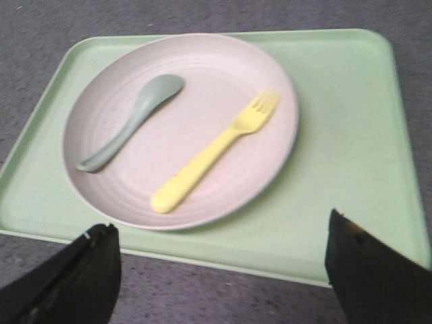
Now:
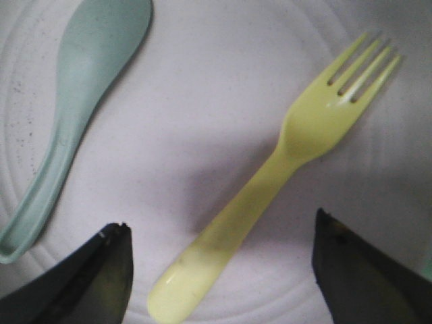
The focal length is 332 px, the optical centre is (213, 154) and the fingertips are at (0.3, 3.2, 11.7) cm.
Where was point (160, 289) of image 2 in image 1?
[161, 190]
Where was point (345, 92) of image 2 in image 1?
[259, 110]
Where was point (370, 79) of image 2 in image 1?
[268, 104]
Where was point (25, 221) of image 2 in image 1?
[97, 158]
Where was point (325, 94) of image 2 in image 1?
[250, 111]
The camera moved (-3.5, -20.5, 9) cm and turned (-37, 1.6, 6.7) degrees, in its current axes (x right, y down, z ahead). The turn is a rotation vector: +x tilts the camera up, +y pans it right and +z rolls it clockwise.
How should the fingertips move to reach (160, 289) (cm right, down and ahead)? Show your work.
In image 1: (161, 190)
Lens distortion: small
Without the rotation = (161, 190) rotated by (37, -1.6, -6.7) degrees = (134, -36)
Shift in y = -36 - 289 = -325 px
Pixels from centre = -36 - 154 = -190 px
Depth = (focal length * move down - pixels from centre * move ahead) / shift = (332 * (-20.5) - (-190) * 9) / (-325) = (-6806 - (-1710)) / (-325) = -5096 / (-325) = 15.7 cm
Right of the camera = (x - centre x) * depth / focal length = (160 - 213) * 15.7 / 332 = -2.5 cm
Down from the camera = (y - centre y) * depth / focal length = (289 - 154) * 15.7 / 332 = 6.4 cm
From the fingertips = (right, down, depth) - fingertips = (-2.5, 6.4, 15.7) - (0.3, 3.2, 11.7) = (-2.8, 3.2, 4.0) cm
Between the fingers? no
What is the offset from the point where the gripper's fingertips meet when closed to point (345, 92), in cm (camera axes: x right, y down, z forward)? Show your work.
In image 1: (259, 110)
Lens distortion: small
Without the rotation = (259, 110) rotated by (37, -1.6, -6.7) degrees = (242, -179)
Shift in y = -179 - 92 = -271 px
Pixels from centre = -179 - 154 = -333 px
Depth = (focal length * move down - pixels from centre * move ahead) / shift = (332 * (-20.5) - (-333) * 9) / (-271) = (-6806 - (-2997)) / (-271) = -3809 / (-271) = 14.1 cm
Right of the camera = (x - centre x) * depth / focal length = (345 - 213) * 14.1 / 332 = 5.6 cm
Down from the camera = (y - centre y) * depth / focal length = (92 - 154) * 14.1 / 332 = -2.6 cm
From the fingertips = (right, down, depth) - fingertips = (5.6, -2.6, 14.1) - (0.3, 3.2, 11.7) = (5.3, -5.8, 2.4) cm
Between the fingers? no
